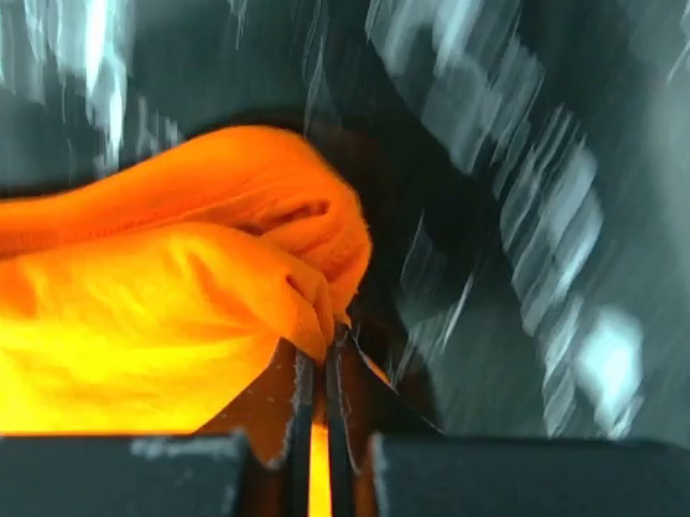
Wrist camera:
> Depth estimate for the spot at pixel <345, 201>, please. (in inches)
around 5 inches
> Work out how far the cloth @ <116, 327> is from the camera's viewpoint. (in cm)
around 15 centimeters
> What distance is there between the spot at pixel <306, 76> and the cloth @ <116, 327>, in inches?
around 3 inches
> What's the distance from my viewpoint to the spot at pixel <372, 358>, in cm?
around 17 centimeters
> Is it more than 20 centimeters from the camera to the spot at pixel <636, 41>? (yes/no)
no
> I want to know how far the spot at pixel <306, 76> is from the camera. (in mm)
around 137 millimeters
